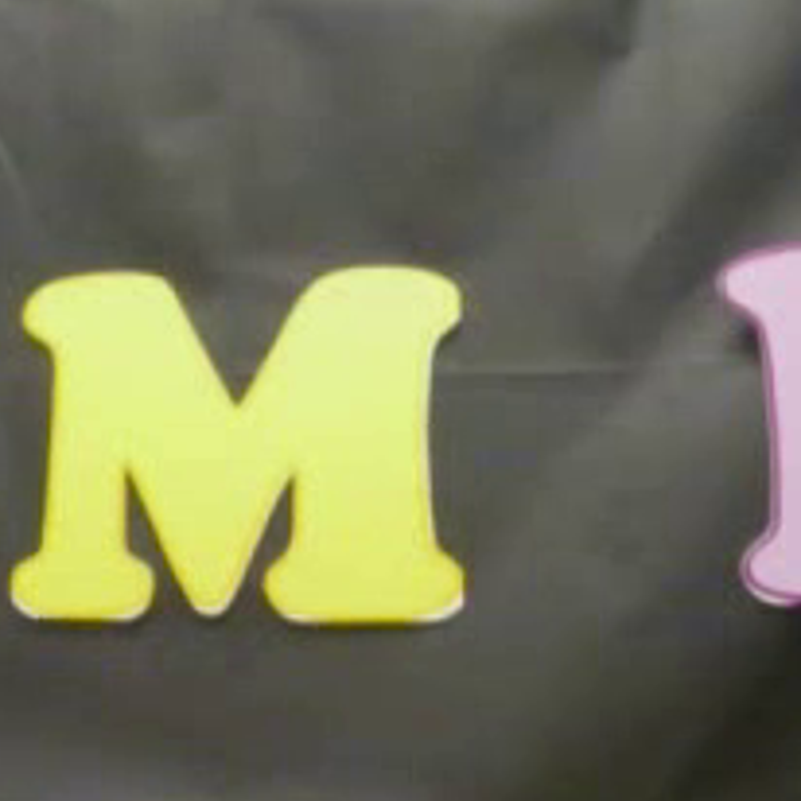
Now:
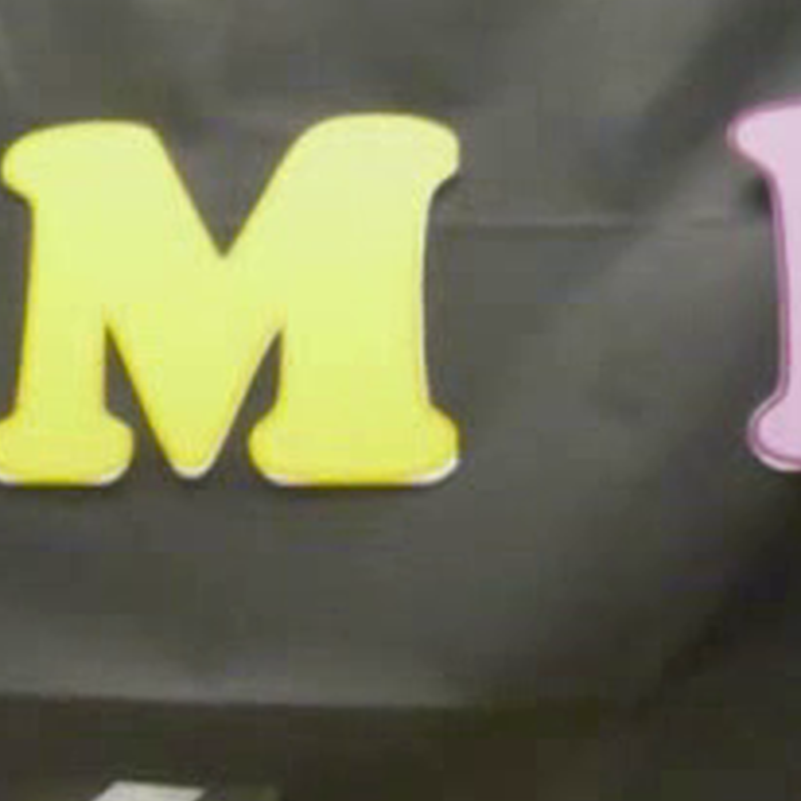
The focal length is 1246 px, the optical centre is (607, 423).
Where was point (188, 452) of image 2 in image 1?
[206, 591]
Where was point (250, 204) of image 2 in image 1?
[262, 354]
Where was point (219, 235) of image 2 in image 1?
[233, 384]
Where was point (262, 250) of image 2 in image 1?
[274, 399]
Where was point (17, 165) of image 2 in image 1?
[38, 313]
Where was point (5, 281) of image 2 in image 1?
[29, 425]
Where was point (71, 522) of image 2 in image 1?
[95, 656]
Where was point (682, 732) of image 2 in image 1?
out of view
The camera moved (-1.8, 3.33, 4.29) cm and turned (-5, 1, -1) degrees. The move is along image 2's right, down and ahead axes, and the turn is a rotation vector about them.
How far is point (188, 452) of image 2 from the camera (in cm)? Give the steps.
Match in image 1: (206, 591)
Lens distortion: too large to triangulate
Depth: about 84.5 cm
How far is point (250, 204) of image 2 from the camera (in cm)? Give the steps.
Match in image 1: (262, 354)
Lens distortion: too large to triangulate
Depth: about 86.6 cm
